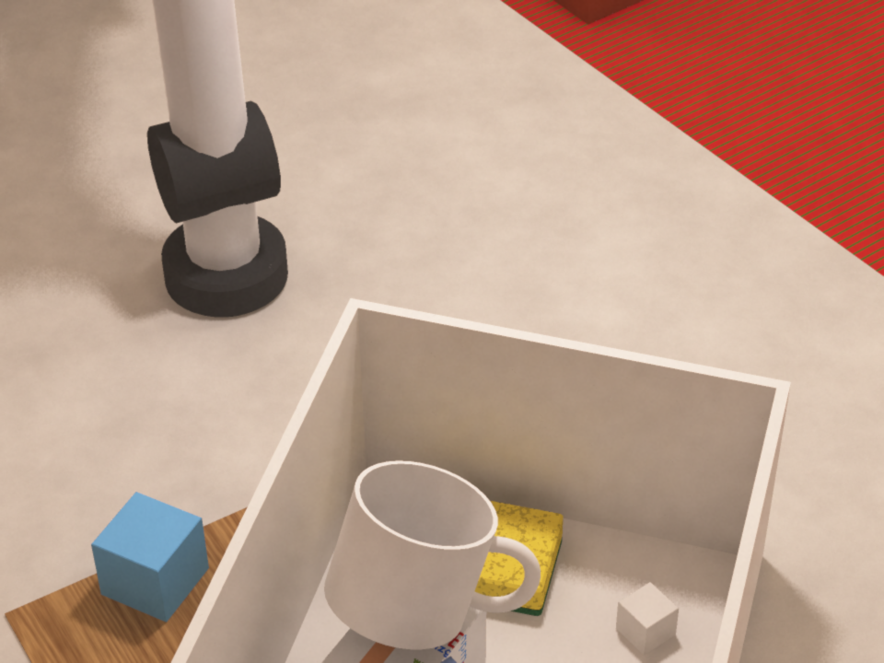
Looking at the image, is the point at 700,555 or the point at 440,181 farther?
the point at 440,181

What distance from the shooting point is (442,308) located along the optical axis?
154.4 cm

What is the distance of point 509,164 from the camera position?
1683 millimetres

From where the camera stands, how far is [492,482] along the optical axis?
4.483 ft

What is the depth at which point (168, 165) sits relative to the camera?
1441 millimetres

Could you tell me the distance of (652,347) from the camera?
1508 millimetres

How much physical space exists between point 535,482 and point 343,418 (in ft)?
0.493

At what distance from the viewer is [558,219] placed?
64.01 inches

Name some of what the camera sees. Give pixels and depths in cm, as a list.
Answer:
- mug (411, 574): 113.4 cm

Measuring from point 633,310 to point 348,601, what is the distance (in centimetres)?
47.1

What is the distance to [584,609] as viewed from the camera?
1.308 meters

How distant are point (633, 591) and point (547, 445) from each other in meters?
0.118

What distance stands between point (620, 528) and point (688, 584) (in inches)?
2.63

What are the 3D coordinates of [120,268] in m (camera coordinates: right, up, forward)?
(-0.268, 0.052, 1.584)

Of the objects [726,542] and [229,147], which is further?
[229,147]

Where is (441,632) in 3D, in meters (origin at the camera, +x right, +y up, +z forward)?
(0.000, -0.184, 1.166)

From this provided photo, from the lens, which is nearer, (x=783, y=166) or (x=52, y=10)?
(x=52, y=10)

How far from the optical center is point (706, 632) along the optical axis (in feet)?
4.241
